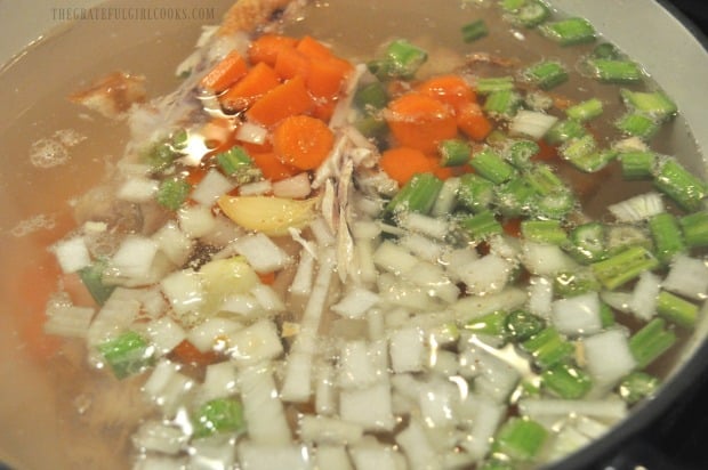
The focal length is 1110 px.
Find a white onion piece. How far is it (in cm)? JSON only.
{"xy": [211, 187], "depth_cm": 41.7}
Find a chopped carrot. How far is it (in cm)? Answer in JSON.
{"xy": [420, 121], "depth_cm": 43.0}
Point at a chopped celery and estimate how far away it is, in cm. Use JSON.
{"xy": [624, 266], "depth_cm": 37.7}
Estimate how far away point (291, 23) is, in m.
0.486
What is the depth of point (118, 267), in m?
0.393
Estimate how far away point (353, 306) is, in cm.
38.0
